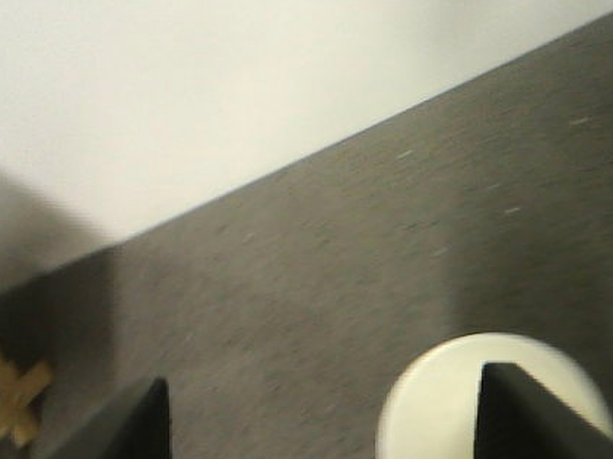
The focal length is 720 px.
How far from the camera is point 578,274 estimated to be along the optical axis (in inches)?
16.14

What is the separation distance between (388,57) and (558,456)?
0.406 meters

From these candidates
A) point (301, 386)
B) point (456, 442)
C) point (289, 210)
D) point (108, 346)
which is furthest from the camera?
point (108, 346)

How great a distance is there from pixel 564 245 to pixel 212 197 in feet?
0.941

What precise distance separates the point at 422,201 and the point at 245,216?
15.7cm

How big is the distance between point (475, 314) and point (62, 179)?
1.048ft

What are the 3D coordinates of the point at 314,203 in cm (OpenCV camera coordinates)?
(0.6, -2.0, 54.6)

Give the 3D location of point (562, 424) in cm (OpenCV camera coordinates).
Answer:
(3.4, 2.6, 9.7)

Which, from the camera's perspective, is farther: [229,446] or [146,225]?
[146,225]

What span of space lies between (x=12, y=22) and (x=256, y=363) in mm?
267

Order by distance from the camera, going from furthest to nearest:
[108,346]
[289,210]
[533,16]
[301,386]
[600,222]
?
[108,346] > [289,210] > [301,386] > [533,16] > [600,222]

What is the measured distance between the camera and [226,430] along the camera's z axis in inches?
19.86

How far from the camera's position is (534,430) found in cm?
9.5

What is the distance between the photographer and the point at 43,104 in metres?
0.476

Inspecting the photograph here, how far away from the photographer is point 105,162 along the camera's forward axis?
538 millimetres

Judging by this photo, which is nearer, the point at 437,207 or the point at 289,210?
the point at 437,207

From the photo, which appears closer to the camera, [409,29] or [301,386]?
[409,29]

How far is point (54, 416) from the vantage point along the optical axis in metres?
0.611

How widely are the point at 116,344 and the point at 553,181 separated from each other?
14.54 inches

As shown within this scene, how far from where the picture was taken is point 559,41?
0.480m

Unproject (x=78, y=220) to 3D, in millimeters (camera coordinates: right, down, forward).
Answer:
(-188, -7, 605)

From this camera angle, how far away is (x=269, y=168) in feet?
1.852

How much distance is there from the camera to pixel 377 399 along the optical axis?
44.9 centimetres
